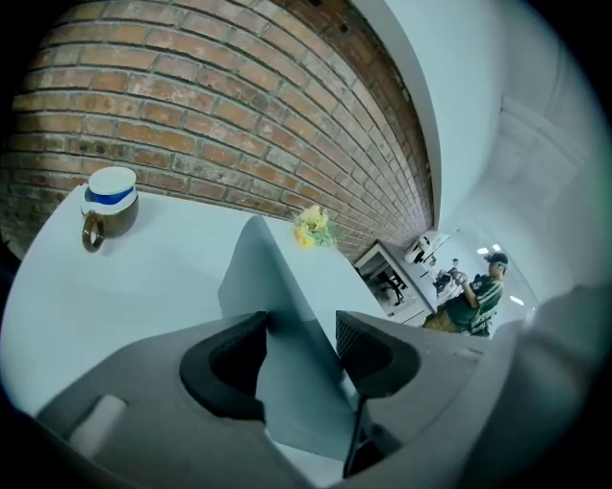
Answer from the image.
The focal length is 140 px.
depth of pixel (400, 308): 2213 millimetres.
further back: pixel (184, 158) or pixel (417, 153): Pixel (417, 153).
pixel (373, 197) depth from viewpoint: 792 millimetres.
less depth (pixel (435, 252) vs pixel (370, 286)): Pixel (370, 286).
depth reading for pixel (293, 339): 85 millimetres.
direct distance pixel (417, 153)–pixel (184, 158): 1097 millimetres.
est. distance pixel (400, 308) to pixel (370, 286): 759 millimetres.
